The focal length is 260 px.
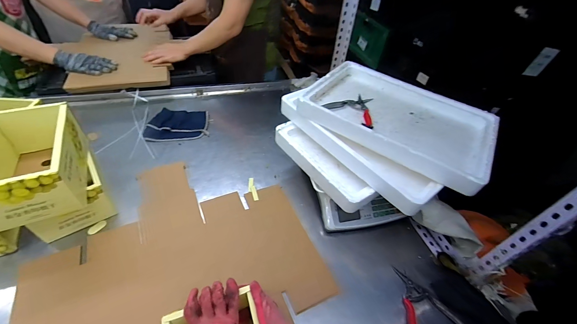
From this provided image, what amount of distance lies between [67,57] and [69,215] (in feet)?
2.198

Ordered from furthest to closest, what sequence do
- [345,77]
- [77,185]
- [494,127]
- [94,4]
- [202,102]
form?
1. [94,4]
2. [202,102]
3. [345,77]
4. [494,127]
5. [77,185]

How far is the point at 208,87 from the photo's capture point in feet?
3.510

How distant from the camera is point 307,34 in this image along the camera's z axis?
8.765 feet

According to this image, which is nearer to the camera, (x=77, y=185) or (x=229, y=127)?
(x=77, y=185)

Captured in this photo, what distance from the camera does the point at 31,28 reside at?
1037 mm

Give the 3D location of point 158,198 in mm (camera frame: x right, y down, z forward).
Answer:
(-335, 95, 675)

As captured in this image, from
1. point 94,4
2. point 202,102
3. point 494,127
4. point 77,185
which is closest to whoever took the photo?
point 77,185

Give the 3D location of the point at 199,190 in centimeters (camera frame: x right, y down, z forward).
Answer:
(-24.0, 7.6, 71.0)

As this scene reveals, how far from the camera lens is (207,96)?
103.5 cm

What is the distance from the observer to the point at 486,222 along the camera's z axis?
81.5cm

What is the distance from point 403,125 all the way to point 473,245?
1.041ft

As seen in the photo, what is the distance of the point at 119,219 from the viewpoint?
623 mm

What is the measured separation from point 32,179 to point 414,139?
0.757 meters

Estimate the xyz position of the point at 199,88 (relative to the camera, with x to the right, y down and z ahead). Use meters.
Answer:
(-0.357, -0.294, 1.053)

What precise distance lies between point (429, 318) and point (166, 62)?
1.144 m

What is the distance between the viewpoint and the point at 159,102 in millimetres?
950

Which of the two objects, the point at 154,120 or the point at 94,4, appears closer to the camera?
the point at 154,120

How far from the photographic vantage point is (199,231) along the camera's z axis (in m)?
0.637

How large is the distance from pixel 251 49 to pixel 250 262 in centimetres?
90.3

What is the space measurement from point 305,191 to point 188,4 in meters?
0.952

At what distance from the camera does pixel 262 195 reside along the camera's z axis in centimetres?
70.1

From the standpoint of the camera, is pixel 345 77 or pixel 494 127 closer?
pixel 494 127
